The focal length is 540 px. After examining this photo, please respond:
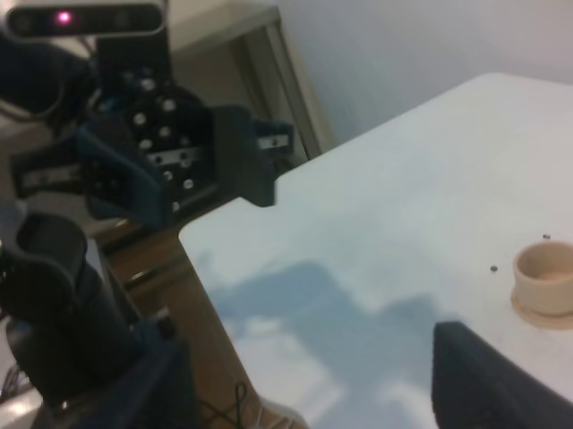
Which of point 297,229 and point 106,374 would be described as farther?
point 297,229

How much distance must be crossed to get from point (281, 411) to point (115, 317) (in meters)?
0.187

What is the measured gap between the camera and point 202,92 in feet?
7.470

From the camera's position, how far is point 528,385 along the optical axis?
89 millimetres

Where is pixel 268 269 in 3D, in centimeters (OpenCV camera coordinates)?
(-2.4, 6.4, 64.6)

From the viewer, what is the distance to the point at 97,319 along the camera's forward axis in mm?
505

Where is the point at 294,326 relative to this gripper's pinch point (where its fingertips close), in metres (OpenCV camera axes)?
(0.003, 0.082, 0.429)

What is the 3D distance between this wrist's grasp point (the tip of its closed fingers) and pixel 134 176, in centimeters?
14.6

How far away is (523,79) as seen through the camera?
0.855m

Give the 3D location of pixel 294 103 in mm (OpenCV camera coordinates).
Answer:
(21, -414, 2012)

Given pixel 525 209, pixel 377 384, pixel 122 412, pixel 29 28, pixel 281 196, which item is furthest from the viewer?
pixel 281 196

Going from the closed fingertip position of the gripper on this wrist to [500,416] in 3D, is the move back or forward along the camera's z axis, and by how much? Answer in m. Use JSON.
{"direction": "back", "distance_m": 0.033}

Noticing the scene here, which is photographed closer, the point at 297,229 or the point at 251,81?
the point at 297,229

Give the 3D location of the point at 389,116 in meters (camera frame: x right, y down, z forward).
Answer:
(0.259, -0.252, 1.394)

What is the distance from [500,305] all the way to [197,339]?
137.0 centimetres

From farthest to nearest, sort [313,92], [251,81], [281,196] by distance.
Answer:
[251,81] → [313,92] → [281,196]

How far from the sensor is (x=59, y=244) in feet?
1.626

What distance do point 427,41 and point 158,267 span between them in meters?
1.455

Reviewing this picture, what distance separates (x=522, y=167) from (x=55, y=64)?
0.537 m

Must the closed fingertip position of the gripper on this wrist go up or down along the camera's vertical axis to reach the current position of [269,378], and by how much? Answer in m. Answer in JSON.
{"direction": "down", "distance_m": 0.120}

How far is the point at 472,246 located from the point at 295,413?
0.825ft

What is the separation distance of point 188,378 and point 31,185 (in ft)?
0.667

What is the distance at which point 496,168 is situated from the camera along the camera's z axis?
26.48 inches

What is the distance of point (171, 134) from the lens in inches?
11.26

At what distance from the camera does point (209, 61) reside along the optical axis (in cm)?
223.8

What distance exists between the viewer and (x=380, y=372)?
46.8 centimetres

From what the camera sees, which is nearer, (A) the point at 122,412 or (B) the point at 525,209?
(A) the point at 122,412
